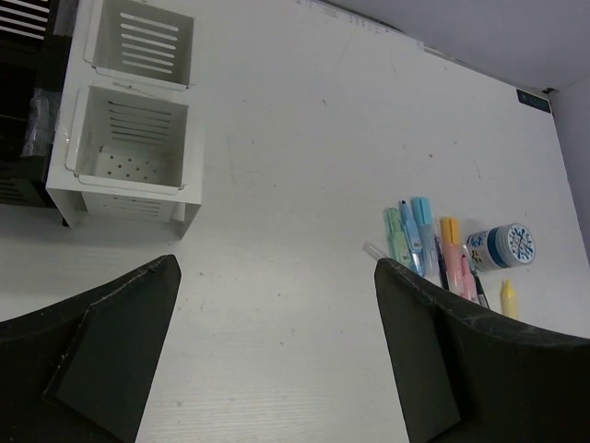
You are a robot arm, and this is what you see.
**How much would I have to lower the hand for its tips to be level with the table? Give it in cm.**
26.8cm

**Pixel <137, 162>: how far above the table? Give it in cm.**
1.7cm

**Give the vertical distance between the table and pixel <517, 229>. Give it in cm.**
7.0cm

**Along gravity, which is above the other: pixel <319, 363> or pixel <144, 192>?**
Pixel <144, 192>

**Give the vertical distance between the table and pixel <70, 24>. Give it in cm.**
13.0cm

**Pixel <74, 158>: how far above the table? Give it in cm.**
13.0cm

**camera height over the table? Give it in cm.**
40.7cm

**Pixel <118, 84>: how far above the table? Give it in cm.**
13.0cm

